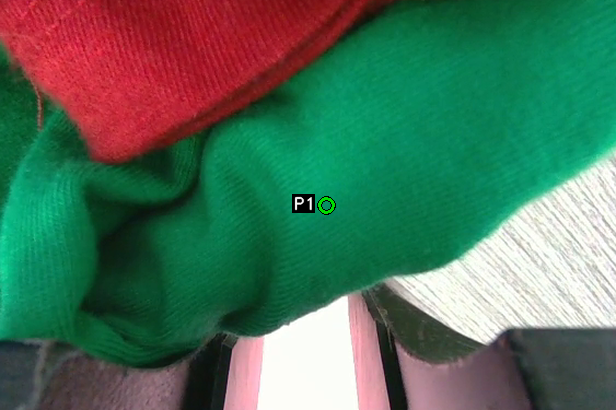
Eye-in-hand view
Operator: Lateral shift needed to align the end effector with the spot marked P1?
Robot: 0.4 cm right
